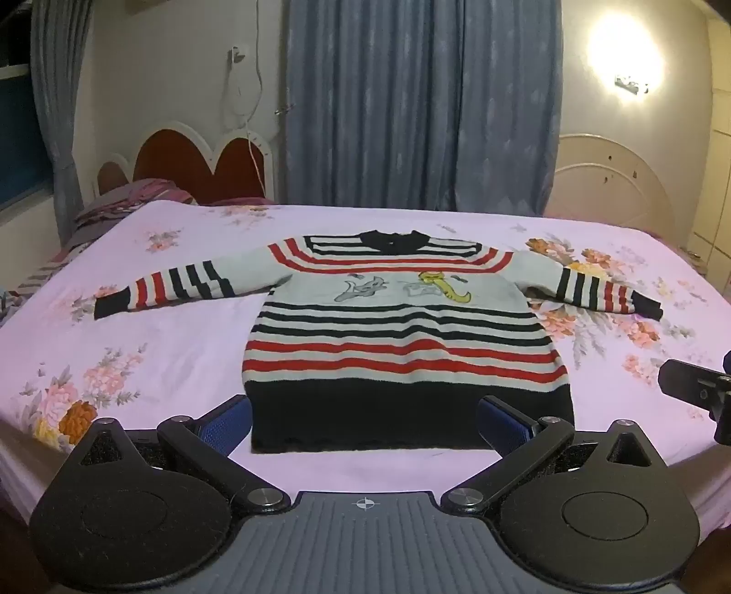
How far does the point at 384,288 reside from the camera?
57.2 cm

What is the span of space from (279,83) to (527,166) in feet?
4.95

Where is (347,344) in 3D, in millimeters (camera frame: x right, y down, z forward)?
(-27, 38, 440)

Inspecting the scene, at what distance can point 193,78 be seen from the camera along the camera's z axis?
58.64 inches

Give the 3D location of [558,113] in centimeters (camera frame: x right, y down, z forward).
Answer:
(111.2, -117.5, 151.0)

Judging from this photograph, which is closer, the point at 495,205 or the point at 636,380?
the point at 636,380

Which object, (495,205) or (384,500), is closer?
(384,500)

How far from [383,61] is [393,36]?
0.17m

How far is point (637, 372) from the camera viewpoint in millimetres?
394

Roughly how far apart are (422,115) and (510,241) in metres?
1.27

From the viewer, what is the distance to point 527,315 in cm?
51.1

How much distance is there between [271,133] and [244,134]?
0.16 metres

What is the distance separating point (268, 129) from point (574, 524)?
207.7 centimetres

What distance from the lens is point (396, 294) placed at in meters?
0.56

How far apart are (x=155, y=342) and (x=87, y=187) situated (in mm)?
2296

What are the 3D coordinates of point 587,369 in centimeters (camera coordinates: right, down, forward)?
(31.0, 7.8, 40.7)

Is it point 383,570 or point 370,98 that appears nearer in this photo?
point 383,570

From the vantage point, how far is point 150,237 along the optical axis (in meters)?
0.72

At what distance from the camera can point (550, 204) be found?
1.84 m

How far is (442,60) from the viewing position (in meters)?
1.43

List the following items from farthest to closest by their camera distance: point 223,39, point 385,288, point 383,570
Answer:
point 223,39 > point 385,288 > point 383,570

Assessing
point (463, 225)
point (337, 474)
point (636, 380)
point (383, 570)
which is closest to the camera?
point (383, 570)

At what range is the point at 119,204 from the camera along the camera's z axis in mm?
1288
